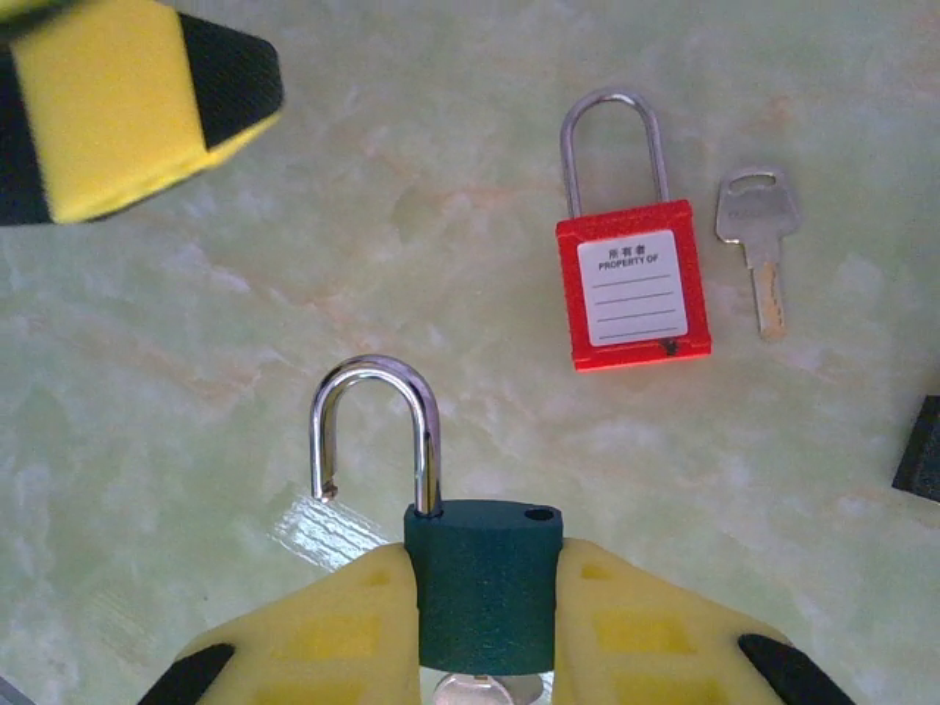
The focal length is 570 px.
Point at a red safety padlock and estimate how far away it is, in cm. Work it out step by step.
Pixel: (635, 300)
Opposite edges: (557, 235), (690, 217)
Apparent size = sqrt((690 - 557)**2 + (235 - 217)**2) = 134 px
Actual size ~ 3.7 cm
Distance from the camera = focal length * actual size / apparent size = 570 * 3.7 / 134 = 15.7 cm
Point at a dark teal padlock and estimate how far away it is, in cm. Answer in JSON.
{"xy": [485, 557], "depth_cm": 8.4}
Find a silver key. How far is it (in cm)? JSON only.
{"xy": [758, 213], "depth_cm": 17.4}
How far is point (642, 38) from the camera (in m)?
0.185
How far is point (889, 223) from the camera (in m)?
0.167
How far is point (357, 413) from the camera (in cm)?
20.2
